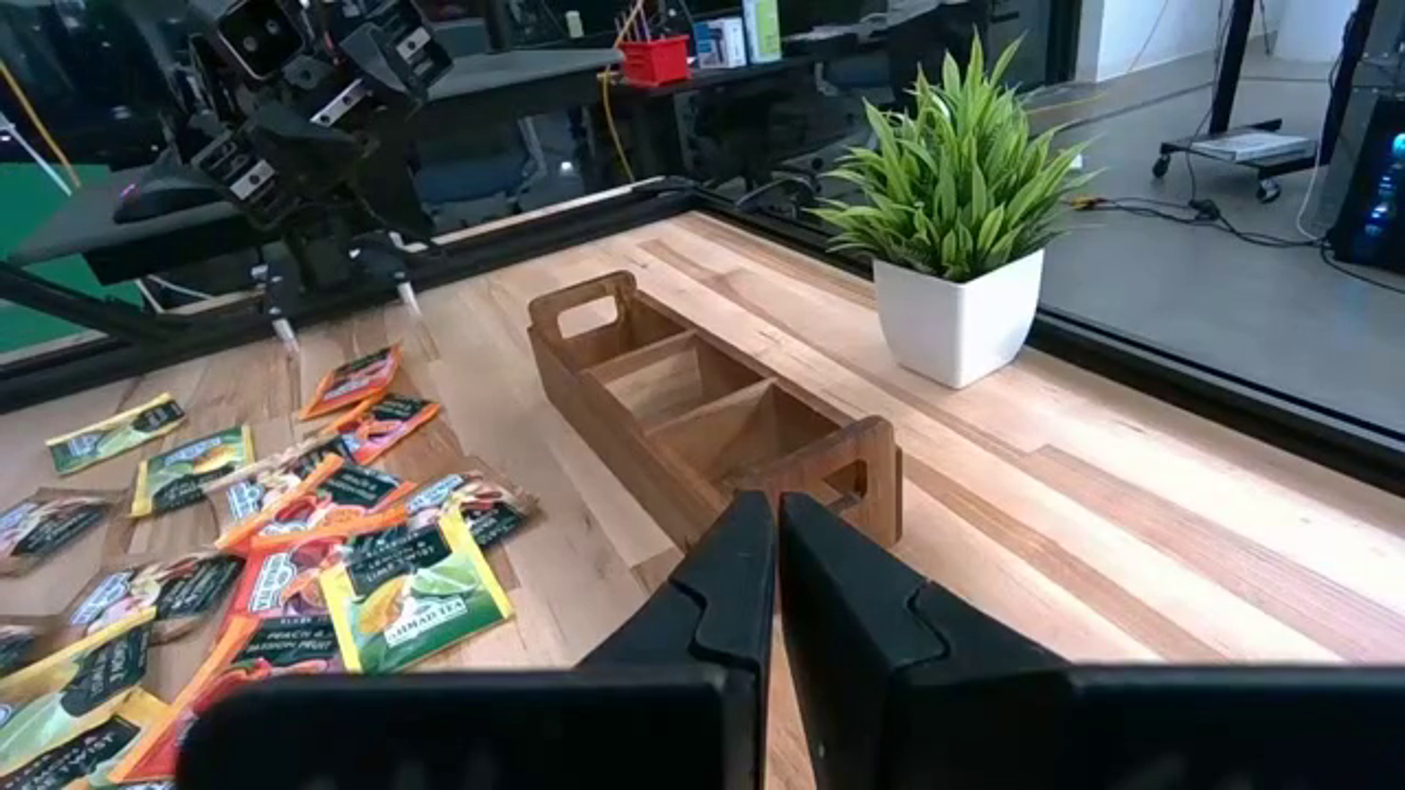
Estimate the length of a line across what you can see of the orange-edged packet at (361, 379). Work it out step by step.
Real span ≈ 6.2 cm
Opposite edges: (313, 398), (399, 365)
Span in pixels = sqrt((399 - 313)^2 + (398 - 365)^2) = 92 px
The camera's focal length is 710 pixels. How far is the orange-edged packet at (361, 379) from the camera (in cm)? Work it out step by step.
Depth = focal length * real span / span in pixels = 710 * 6.2 / 92 = 47.8 cm
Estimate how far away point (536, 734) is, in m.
0.03
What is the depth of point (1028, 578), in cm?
27.6
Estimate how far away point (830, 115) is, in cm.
310.4
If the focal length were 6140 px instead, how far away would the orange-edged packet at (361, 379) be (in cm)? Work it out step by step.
Depth = focal length * real span / span in pixels = 6140 * 6.2 / 92 = 413.8 cm
